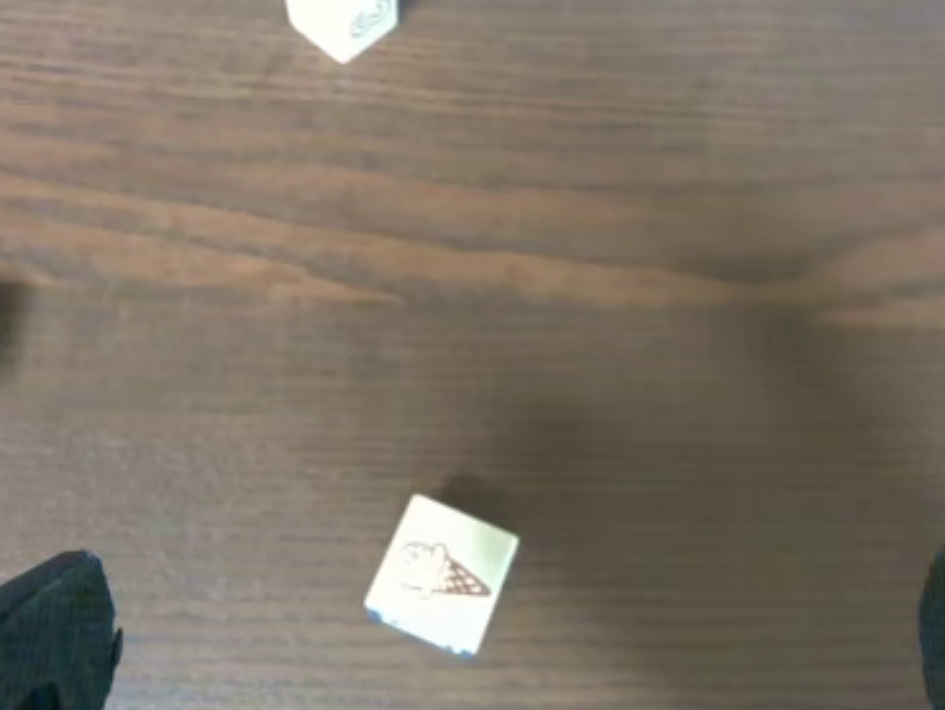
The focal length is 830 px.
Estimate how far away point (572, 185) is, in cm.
29.7
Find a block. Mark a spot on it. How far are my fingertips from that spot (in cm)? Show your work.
Where the fingertips would meet: at (503, 617), depth ≈ 9.5 cm
Block: at (446, 562), depth ≈ 20.9 cm
Forward = object depth - fingertip depth = 20.9 - 9.5 = 11.4 cm
Right of the fingertips ≈ -1.4 cm
Down from the fingertips ≈ 2.8 cm
Distance = √(forward² + right² + down²) = √(11.4² + (-1.4)² + 2.8²) = 11.8 cm
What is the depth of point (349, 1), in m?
0.288
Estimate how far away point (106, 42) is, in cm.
30.4
